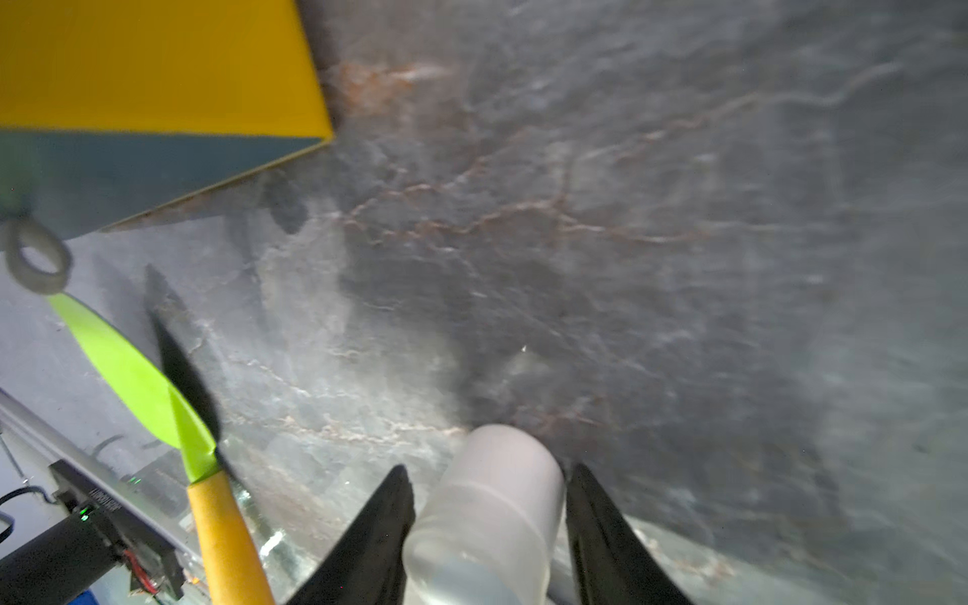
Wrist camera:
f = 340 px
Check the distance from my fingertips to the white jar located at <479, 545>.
0.9 inches
